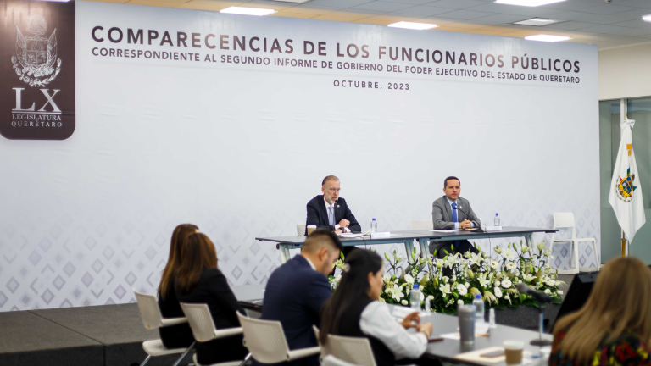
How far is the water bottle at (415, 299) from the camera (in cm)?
377.0
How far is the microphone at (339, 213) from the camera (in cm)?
739.8
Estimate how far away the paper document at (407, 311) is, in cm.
359.9
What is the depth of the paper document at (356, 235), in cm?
690.6
